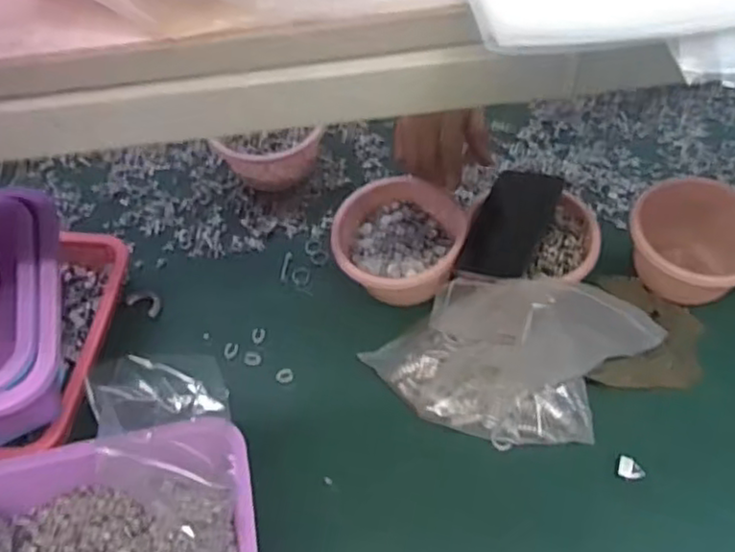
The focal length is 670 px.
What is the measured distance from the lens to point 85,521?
60.0cm

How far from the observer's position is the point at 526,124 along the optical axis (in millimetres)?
933

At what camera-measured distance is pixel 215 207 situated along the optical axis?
888 millimetres

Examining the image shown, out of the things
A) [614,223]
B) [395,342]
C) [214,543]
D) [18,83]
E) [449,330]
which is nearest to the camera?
[18,83]

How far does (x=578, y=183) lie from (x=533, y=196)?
14.4 cm

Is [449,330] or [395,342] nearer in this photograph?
[449,330]

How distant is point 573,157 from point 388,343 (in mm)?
380

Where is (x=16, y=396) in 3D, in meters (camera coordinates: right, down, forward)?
(-0.253, 0.088, 0.499)

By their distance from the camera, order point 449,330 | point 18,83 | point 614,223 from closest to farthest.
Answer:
point 18,83, point 449,330, point 614,223

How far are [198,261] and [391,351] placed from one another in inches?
10.86

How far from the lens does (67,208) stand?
2.930 feet

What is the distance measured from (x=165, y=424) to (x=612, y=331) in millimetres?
437

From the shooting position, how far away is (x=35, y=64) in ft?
1.046

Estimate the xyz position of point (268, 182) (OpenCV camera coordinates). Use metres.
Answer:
(-0.124, -0.116, 0.854)

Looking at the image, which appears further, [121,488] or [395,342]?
[395,342]

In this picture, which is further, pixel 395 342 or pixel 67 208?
pixel 67 208

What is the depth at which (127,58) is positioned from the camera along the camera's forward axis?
12.65 inches

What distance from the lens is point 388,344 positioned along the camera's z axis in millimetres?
743

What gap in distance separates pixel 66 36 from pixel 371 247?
0.475 metres

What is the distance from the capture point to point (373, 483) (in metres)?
0.666

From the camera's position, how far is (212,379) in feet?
2.064

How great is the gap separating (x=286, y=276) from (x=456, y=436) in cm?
28.1

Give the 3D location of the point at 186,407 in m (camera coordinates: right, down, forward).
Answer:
(-0.160, 0.117, 0.605)
